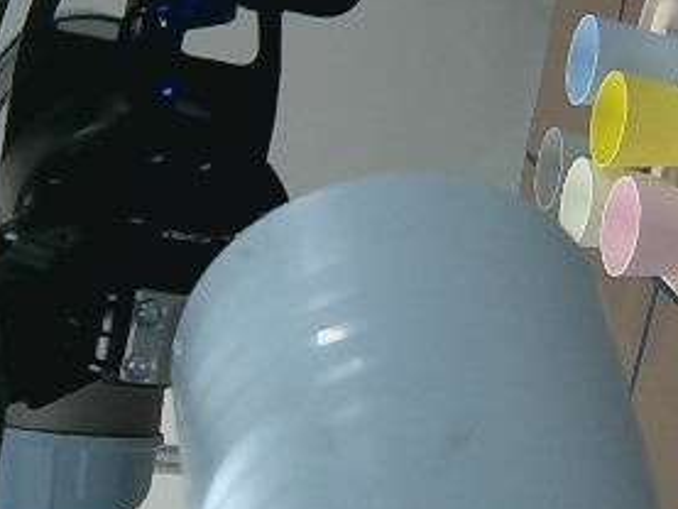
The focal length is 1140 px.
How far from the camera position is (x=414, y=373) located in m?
0.15

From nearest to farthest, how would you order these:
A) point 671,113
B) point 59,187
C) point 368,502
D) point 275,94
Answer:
point 368,502
point 59,187
point 275,94
point 671,113

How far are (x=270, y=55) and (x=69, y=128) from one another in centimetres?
5.5

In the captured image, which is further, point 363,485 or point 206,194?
point 206,194

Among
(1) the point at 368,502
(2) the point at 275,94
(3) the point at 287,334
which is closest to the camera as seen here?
(1) the point at 368,502

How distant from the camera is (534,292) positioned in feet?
0.52

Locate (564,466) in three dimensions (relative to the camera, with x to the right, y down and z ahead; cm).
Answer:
(2.8, 2.7, 14.2)

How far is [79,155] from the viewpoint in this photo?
0.28m

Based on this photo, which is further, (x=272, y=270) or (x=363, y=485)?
(x=272, y=270)

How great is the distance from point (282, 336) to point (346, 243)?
0.054 ft

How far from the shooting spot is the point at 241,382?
15.6cm

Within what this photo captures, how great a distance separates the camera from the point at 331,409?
0.14 metres

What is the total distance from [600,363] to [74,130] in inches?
6.60

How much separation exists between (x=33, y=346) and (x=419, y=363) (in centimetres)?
10.3

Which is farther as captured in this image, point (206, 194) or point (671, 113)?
point (671, 113)

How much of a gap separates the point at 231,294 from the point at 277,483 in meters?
0.03

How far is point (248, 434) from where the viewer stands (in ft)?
0.49

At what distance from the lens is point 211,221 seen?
28.2 centimetres

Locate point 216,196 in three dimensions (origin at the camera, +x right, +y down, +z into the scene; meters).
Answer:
(-0.030, -0.014, 0.283)

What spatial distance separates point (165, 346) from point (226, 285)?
0.262 ft

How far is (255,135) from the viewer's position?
0.29 metres

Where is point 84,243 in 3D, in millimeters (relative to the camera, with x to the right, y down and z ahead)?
(-53, -2, 238)

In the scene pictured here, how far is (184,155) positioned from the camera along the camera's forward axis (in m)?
0.28
